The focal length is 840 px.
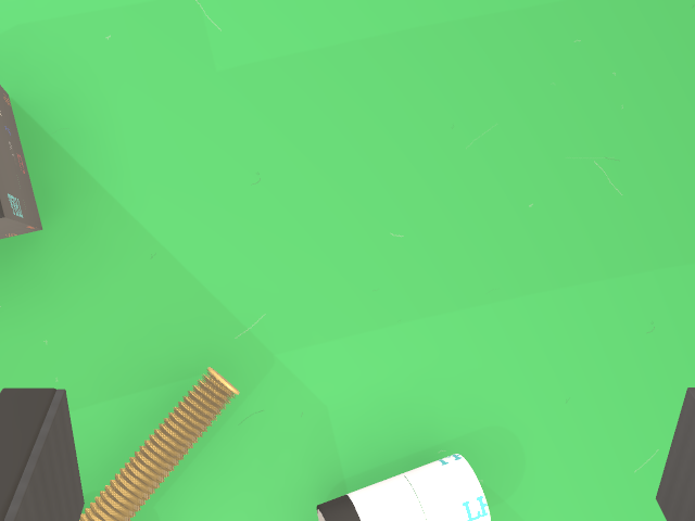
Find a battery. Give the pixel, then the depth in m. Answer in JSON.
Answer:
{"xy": [415, 496], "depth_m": 0.322}

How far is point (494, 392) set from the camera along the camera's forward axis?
0.36 m

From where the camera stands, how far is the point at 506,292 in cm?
36.2

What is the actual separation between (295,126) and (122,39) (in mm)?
75

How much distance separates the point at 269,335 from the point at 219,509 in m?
0.07

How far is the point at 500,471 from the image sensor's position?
360mm

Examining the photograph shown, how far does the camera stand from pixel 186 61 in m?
0.33

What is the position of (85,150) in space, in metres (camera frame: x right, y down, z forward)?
(-0.101, -0.042, 0.322)

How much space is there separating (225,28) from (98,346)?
0.14 meters

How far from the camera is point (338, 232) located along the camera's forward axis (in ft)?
1.13

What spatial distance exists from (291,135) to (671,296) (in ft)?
0.61

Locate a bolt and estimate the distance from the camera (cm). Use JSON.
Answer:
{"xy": [162, 450], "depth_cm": 30.8}

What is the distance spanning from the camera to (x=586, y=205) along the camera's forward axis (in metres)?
0.37

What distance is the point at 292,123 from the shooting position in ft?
1.12

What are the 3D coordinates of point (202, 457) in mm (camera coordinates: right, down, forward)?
(-57, 78, 332)

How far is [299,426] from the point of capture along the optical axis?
0.34 m
